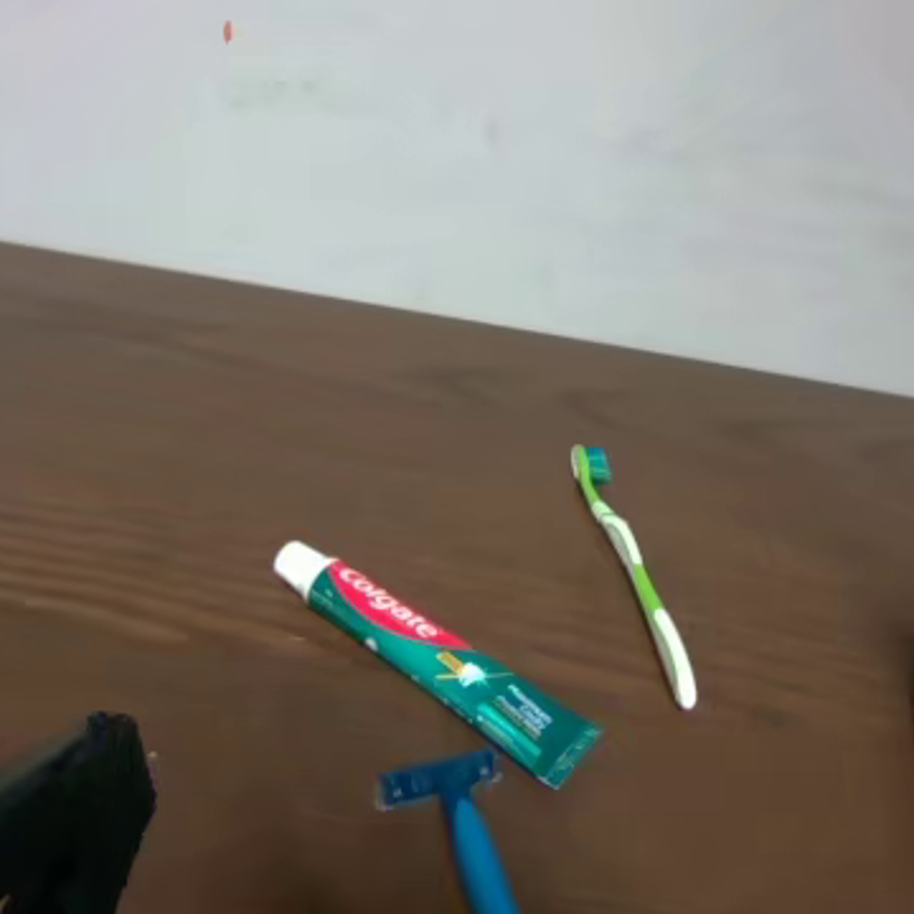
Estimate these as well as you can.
Camera view: the green toothbrush left or right of the gripper?
=> Right, judging by the image.
For alignment with the blue razor, would you move the gripper left or right?
=> Confirmed: left.
If we only count the gripper's forward direction, how far is the blue razor from the fingertips?
=> 13.3 cm or so.
how much further does the gripper need to advance to be level with the green toothbrush
=> 33.6 cm along the approach axis.
